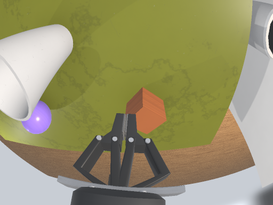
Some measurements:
Query: Need the farther of the cup located at x=30, y=67 and the ball located at x=38, y=119 from the camera. Tell me briefly.
Result: The ball is the farther one.
Query: From this vantage point, how far off is the cube located at x=146, y=110? No need to be exact. Tell me briefly.
Result: I'd say 6 in.
Query: Is the surface at x=143, y=33 less than 10 in away from where the picture was taken? Write 1 for yes and 0 for no.
Result: 1
Query: With the surface at x=187, y=97 as zero, what's the depth of the surface at x=72, y=127? No need to be exact. Tell me briefly.
Result: Depth difference is 3 in.
Query: How far is the ball located at x=38, y=119 from the cube located at x=146, y=110? No need to be exact. Tell me briefly.
Result: It's about 7 in.
Query: Estimate how far the surface at x=187, y=97 lies from the cup located at x=30, y=67 in the physical scene. No need to be exact. Tell me briefly.
Result: About 8 in.
Query: Can you tell how far the surface at x=154, y=94 is from the camera? No need to be exact. Tell me briefly.
Result: I'd say 8 in.
